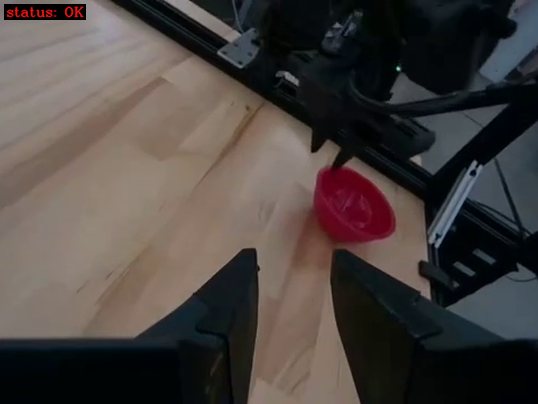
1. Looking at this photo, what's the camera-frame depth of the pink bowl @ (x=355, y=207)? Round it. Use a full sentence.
Measured from the camera, the pink bowl @ (x=355, y=207) is 48cm away.
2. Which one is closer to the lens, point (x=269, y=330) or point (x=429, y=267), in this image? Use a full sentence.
Looking at point (x=269, y=330) and point (x=429, y=267), what sits nearer the lens is point (x=269, y=330).
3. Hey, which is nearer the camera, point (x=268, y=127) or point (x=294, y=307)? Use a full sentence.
Comparing how far point (x=268, y=127) and point (x=294, y=307) are from the camera, the nearer is point (x=294, y=307).
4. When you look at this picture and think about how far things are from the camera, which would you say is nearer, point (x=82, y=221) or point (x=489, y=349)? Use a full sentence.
Looking at point (x=82, y=221) and point (x=489, y=349), what sits nearer the lens is point (x=489, y=349).
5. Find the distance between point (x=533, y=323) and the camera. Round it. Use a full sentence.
The distance from the camera to point (x=533, y=323) is 228cm.
